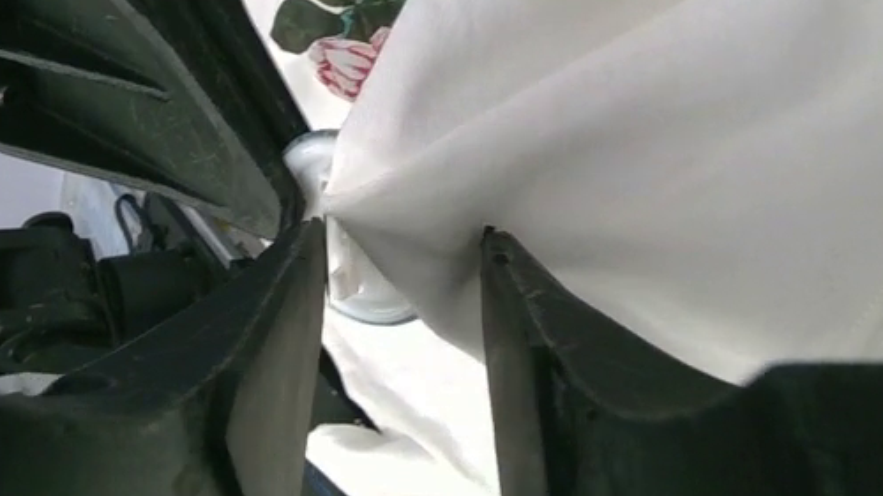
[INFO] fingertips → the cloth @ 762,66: 79 mm
